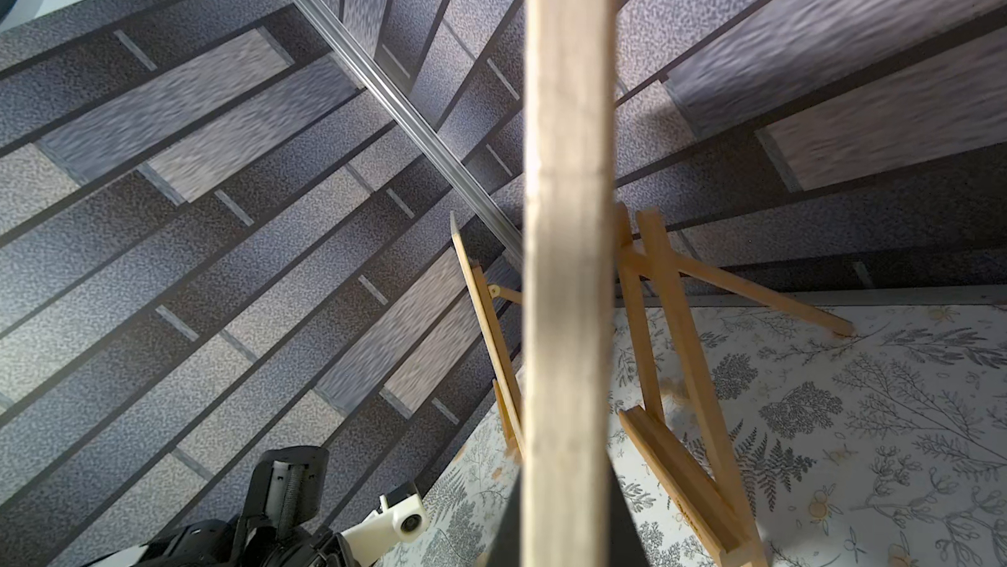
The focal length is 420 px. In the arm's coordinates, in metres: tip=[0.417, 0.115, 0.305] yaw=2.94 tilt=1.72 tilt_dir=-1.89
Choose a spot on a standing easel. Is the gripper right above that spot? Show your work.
Standing easel: pixel (686, 487)
Spot straight below the gripper: below the picture
Gap right in the picture ≈ -0.052 m
Gap up in the picture ≈ 0.210 m
Picture right, in the arm's axes = (cos(yaw), sin(yaw)) = (cos(2.94), sin(2.94)) = (-0.980, 0.200)
Picture up, in the arm's axes = (-sin(yaw), cos(yaw)) = (-0.200, -0.980)
Move = gap right × picture right + gap up × picture up = -0.052 × (-0.980, 0.200) + 0.210 × (-0.200, -0.980) = (0.009, -0.216) m
Target = tip + move = (0.417, 0.115) + (0.009, -0.216) = (0.426, -0.101) m
Length of the move = √(0.009² + (-0.216)²) = 0.216 m
Lined up (within 0.02 m)? 0.216 ≥ 0.02, so no
